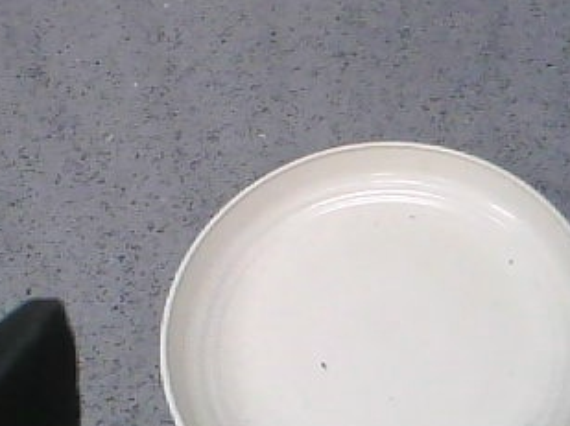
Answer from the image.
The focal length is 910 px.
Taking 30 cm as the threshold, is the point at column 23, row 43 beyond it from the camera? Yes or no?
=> Yes
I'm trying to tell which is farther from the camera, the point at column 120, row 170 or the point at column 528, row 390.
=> The point at column 120, row 170
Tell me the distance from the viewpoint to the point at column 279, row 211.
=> 45.8 cm
